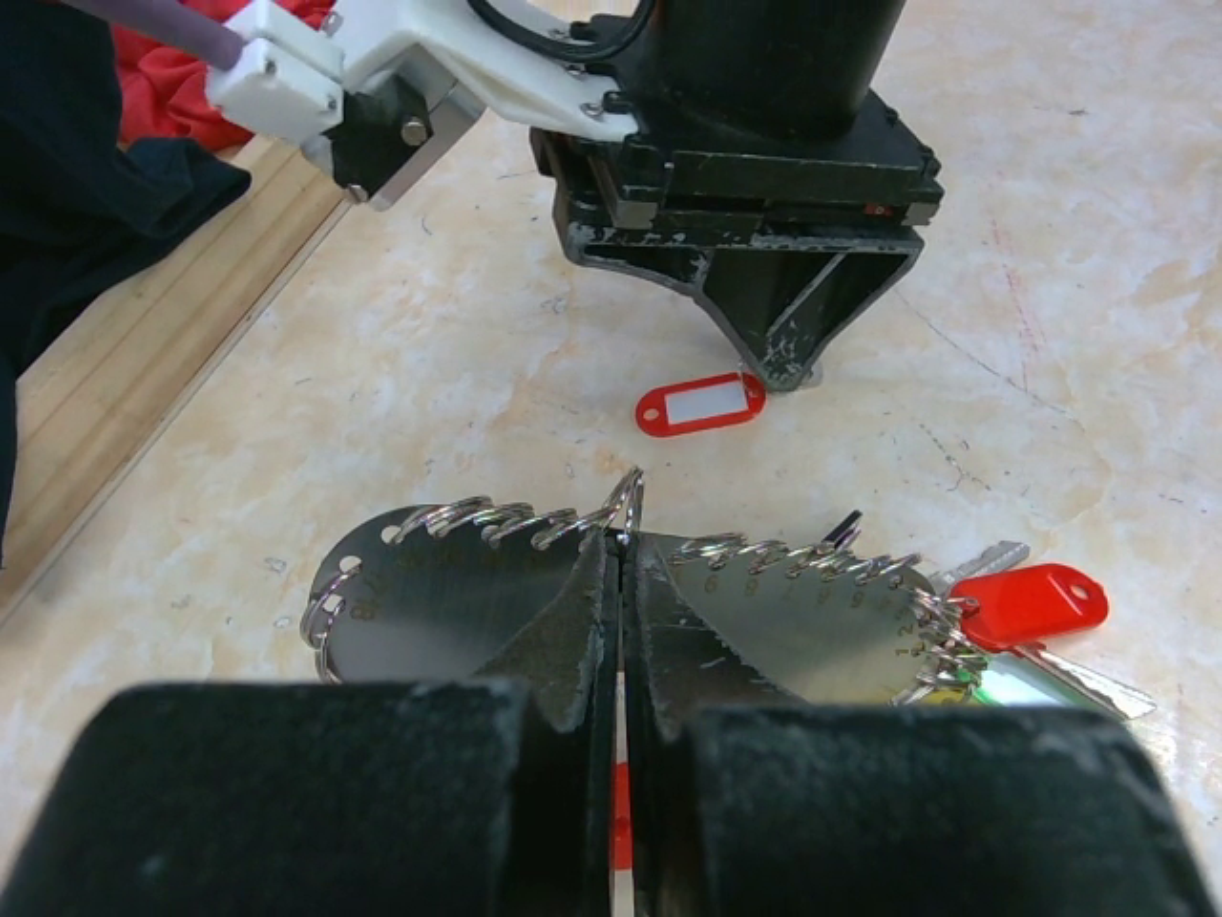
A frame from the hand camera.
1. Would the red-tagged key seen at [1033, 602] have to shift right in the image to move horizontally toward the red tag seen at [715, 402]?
no
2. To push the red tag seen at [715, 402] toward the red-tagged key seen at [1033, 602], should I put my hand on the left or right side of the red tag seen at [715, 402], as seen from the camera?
left
